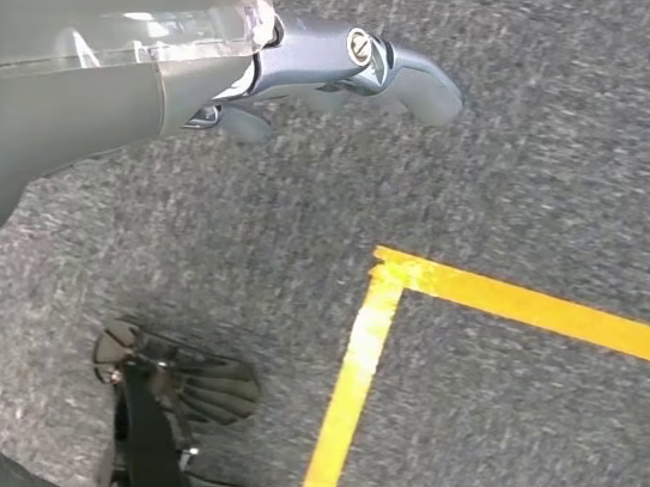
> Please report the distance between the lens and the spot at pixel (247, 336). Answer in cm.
51.4 cm
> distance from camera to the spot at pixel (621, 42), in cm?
46.1 cm
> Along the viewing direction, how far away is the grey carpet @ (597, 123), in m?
0.473 m
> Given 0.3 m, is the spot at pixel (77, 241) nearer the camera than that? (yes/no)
no
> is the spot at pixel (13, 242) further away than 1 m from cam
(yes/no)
no
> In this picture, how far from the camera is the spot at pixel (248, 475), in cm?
52.6 cm
